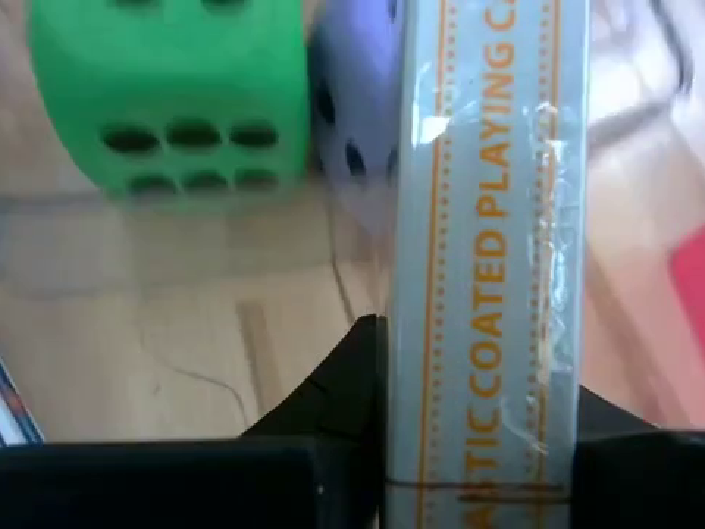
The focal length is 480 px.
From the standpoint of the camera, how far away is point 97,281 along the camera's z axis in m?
0.198

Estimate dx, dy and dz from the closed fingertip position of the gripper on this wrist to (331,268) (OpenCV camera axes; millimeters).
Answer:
(-27, -16, 106)

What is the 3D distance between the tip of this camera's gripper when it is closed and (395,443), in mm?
61

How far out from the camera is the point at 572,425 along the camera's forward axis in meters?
0.046

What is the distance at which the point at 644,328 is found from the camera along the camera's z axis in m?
0.232

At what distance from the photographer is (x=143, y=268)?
0.665ft

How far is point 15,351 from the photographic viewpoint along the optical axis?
18.5 centimetres

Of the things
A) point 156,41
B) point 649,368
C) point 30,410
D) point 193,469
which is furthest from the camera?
point 649,368

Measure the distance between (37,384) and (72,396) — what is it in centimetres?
1.3

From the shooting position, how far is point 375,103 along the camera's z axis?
154mm

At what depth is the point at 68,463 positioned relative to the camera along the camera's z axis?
36mm

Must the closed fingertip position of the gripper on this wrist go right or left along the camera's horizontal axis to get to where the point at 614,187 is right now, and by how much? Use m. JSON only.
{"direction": "right", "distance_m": 0.132}

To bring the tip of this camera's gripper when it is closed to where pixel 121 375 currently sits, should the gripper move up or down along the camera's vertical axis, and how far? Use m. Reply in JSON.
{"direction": "down", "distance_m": 0.025}

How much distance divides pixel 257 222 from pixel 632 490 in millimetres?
191

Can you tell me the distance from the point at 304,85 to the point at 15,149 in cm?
14.2

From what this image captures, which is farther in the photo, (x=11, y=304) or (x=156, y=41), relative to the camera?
(x=11, y=304)

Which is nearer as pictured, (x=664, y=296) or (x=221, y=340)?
(x=221, y=340)

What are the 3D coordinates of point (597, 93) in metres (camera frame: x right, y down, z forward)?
(0.153, -0.107, 0.285)

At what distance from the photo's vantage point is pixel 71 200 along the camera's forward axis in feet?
0.684

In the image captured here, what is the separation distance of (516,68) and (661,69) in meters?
0.332

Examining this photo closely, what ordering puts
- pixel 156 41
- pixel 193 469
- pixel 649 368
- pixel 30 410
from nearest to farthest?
pixel 193 469, pixel 156 41, pixel 30 410, pixel 649 368

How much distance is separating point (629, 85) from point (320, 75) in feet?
0.739

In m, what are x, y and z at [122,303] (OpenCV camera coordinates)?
(-0.092, 0.016, 0.197)

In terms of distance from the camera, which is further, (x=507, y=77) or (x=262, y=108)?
(x=262, y=108)

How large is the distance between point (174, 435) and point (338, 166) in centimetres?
12.1

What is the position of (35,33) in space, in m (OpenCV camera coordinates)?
(-0.093, -0.068, 0.145)

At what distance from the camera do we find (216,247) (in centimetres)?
20.9
